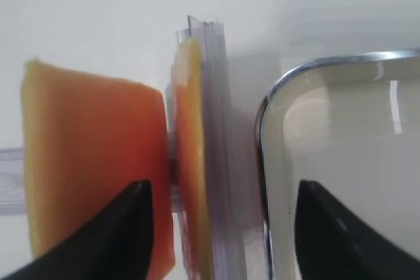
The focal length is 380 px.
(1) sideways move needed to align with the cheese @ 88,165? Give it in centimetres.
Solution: Estimate: 3.9 cm to the left.
